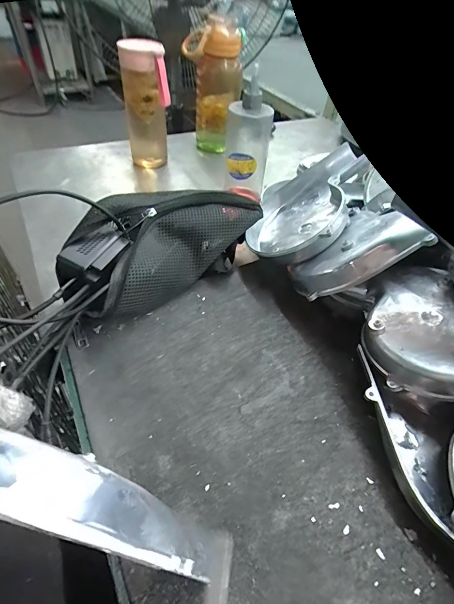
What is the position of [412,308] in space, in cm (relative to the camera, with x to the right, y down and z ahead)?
(18.6, 0.6, 33.1)

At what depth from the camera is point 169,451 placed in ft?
0.975

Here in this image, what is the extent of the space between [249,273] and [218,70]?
0.441 metres

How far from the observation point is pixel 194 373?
1.156ft

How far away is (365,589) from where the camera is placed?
24.2 cm

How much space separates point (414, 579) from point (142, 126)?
0.709 metres

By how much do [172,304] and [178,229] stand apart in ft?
0.306

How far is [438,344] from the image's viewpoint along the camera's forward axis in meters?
0.295

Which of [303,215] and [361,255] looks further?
[303,215]

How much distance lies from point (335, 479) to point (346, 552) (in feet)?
0.170

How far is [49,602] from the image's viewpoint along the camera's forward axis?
0.308m

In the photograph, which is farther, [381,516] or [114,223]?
[114,223]

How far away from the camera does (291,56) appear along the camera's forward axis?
3.934 ft

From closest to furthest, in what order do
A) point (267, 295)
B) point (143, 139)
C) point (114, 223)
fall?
point (114, 223) < point (267, 295) < point (143, 139)

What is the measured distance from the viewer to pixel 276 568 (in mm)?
247

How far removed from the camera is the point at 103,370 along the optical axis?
347 millimetres

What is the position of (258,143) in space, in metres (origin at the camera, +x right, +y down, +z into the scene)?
(0.046, -0.231, 0.482)

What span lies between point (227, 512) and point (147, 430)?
0.098 meters

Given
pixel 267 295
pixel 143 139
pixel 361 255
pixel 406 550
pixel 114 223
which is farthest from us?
pixel 143 139

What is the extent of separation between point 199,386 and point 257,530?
5.28 inches

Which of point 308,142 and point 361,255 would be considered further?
point 308,142

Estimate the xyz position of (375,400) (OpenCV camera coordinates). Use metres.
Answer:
(0.135, 0.090, 0.303)

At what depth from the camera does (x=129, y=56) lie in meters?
0.539
